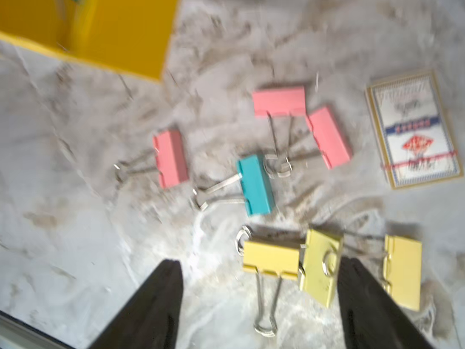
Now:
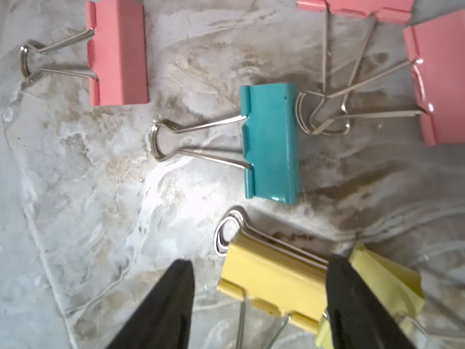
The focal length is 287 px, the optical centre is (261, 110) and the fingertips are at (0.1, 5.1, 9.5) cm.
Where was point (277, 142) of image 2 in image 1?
[257, 184]
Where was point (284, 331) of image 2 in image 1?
[284, 291]
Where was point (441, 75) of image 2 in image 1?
[324, 136]
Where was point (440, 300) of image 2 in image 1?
[357, 248]
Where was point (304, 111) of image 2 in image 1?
[269, 166]
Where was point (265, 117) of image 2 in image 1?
[249, 173]
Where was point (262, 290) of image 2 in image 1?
[265, 265]
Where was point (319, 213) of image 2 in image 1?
[287, 217]
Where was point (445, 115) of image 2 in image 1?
[331, 153]
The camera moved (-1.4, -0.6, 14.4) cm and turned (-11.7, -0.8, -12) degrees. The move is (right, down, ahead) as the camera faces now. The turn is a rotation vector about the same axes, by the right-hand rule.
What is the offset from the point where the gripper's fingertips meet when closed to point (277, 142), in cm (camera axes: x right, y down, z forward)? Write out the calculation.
Match in image 1: (257, 184)
Lens distortion: small, but non-square pixels can throw off triangulation
Depth by eye: about 12.9 cm
Right of the camera = (x - centre x) * depth / focal length = (277 - 261) * 12.9 / 287 = 0.7 cm
Down from the camera = (y - centre y) * depth / focal length = (142 - 110) * 12.9 / 287 = 1.4 cm
Offset = (right, down, depth) - fingertips = (0.7, 1.4, 12.9) - (0.1, 5.1, 9.5) = (0.6, -3.7, 3.4) cm
Between the fingers? no
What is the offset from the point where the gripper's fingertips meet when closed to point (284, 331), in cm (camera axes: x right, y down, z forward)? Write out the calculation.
Match in image 1: (284, 291)
Lens distortion: small
Corrected for the turn = (284, 291) rotated by (11.7, 0.8, 12) degrees = (257, 219)
Disparity in y = 219 - 331 = -112 px
Pixels from centre = 219 - 110 = 109 px
Depth = (focal length * move down - pixels from centre * move ahead) / disparity = (287 * (-0.6) - 109 * 14.4) / (-112) = (-172.2 - 1569.6) / (-112) = -1741.8 / (-112) = 15.6 cm
Right of the camera: about 1.3 cm
Down from the camera: about 11.2 cm
Offset = (right, down, depth) - fingertips = (1.3, 11.2, 15.6) - (0.1, 5.1, 9.5) = (1.2, 6.1, 6.1) cm
Between the fingers? no
